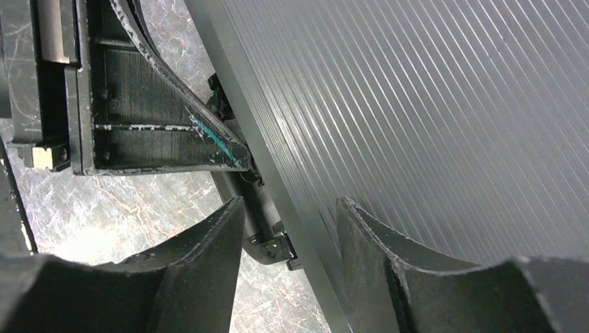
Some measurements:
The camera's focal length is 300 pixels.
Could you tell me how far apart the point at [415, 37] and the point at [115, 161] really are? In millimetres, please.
about 169 mm
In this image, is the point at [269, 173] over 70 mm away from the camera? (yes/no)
yes
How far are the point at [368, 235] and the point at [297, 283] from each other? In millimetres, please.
about 174 mm
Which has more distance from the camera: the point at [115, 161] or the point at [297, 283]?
the point at [297, 283]
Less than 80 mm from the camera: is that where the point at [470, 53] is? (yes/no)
no
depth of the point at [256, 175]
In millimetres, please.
about 219 mm
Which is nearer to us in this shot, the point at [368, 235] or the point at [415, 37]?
the point at [368, 235]
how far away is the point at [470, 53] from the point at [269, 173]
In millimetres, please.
about 121 mm
